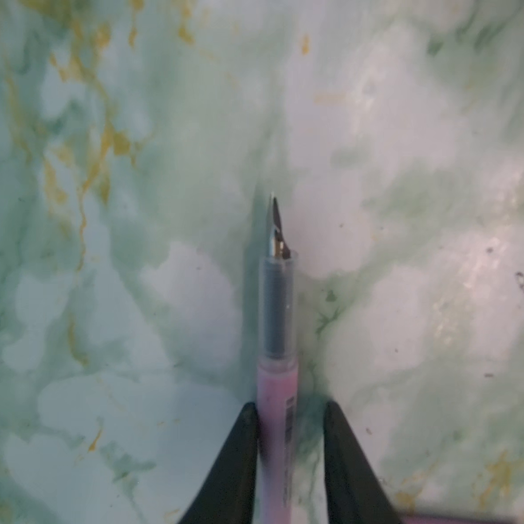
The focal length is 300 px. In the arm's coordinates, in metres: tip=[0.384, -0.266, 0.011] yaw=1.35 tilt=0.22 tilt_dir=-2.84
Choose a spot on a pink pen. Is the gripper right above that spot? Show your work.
Pink pen: pixel (278, 356)
Going straight down, the gripper lands at: (286, 418)
Offset right in the image ≈ -0.001 m
Offset up in the image ≈ 0.025 m
Image right, in the arm's axes = (cos(yaw), sin(yaw)) = (cos(1.35), sin(1.35)) = (0.219, 0.976)
Image up, in the arm's axes = (-sin(yaw), cos(yaw)) = (-0.976, 0.219)
Move = offset right × image right + offset up × image up = -0.001 × (0.219, 0.976) + 0.025 × (-0.976, 0.219) = (-0.025, 0.004) m
Goal = tip + move = (0.384, -0.266) + (-0.025, 0.004) = (0.359, -0.262) m
Length of the move = √((-0.025)² + 0.004²) = 0.025 m
Lined up (within 0.02 m)? 0.025 ≥ 0.02, so no
